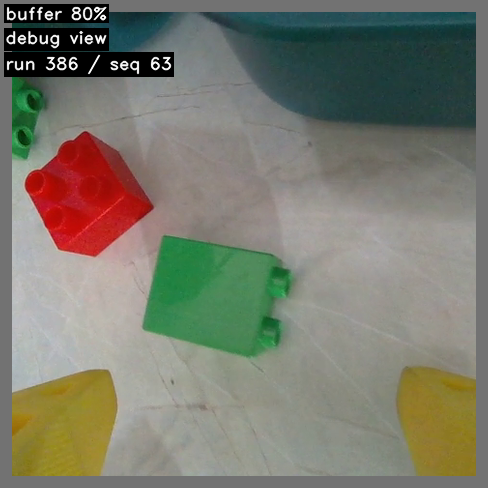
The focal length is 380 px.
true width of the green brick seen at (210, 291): 4 centimetres
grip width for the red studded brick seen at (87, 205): 4 centimetres
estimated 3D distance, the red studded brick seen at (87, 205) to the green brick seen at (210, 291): 5 centimetres
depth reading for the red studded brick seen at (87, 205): 13 centimetres
